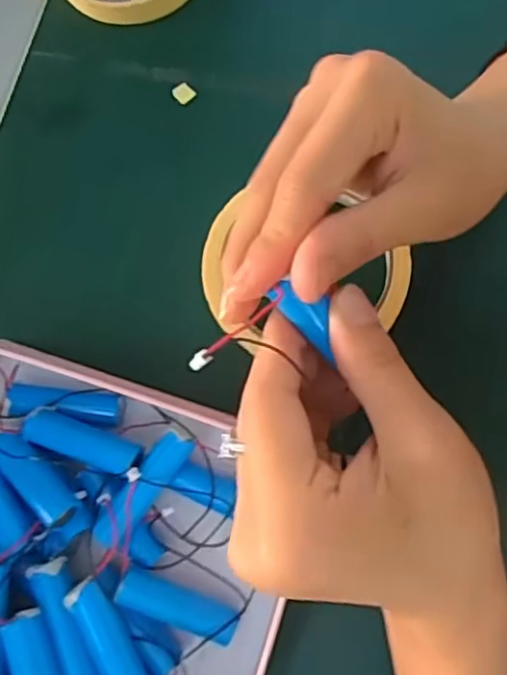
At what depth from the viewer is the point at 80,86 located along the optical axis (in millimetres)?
331

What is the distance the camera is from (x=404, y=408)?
18.3cm

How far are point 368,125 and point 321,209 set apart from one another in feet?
0.09

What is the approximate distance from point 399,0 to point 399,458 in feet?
0.99

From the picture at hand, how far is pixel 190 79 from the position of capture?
0.33 m

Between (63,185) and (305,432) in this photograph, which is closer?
(305,432)

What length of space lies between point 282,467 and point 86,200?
0.21 metres

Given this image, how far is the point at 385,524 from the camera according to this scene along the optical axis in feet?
0.58

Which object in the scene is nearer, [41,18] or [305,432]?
[305,432]

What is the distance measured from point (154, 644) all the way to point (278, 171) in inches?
7.91

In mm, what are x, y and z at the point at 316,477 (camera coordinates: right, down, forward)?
(18, 35, 176)

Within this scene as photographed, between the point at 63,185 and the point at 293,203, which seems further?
the point at 63,185

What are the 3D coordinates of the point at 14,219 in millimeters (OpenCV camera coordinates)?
(-119, -64, 336)

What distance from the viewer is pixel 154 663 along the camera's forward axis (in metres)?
0.29

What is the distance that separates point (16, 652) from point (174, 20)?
0.29 m

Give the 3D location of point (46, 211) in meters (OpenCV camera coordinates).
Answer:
(-0.104, -0.069, 0.336)

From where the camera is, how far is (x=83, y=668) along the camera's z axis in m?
0.28

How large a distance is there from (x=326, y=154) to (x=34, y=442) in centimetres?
18.6

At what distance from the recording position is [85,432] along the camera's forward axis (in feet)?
0.96

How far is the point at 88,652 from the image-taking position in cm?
28.2

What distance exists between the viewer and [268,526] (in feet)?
0.56
